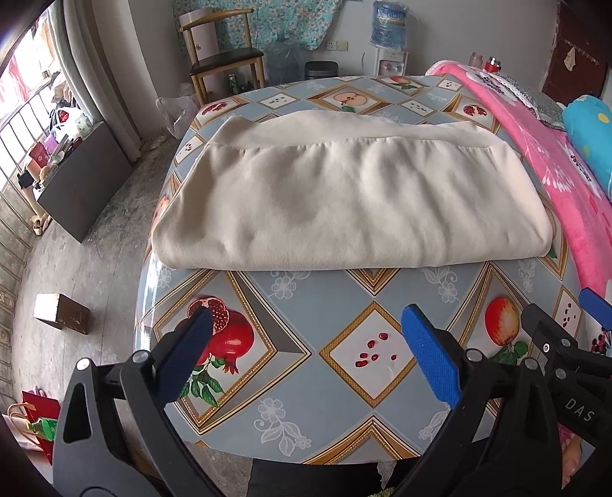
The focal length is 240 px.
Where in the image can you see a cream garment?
[337,195]

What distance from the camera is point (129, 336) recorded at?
2.037 ft

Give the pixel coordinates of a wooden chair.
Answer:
(222, 57)

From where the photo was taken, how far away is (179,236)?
0.676ft

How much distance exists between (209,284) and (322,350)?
0.125 meters

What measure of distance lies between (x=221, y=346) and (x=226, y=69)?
4.230 ft

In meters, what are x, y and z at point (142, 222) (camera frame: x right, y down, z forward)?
(-0.757, -0.096, 0.882)

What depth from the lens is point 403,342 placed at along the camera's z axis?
17.7 centimetres

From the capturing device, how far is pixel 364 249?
0.191 meters

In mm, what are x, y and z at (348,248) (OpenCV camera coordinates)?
(34, 4, 193)

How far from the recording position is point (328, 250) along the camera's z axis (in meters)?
0.195

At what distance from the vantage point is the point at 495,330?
16.9 cm

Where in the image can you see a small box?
(61, 312)

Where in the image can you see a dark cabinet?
(80, 184)

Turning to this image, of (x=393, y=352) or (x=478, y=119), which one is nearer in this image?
(x=393, y=352)

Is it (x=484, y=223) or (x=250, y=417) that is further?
(x=484, y=223)

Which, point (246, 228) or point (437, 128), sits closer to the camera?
point (246, 228)

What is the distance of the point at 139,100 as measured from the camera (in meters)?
1.029

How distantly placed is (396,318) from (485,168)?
0.870 feet

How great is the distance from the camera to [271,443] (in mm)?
137

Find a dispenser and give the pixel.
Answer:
(388, 46)

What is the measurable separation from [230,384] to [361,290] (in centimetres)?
14.3
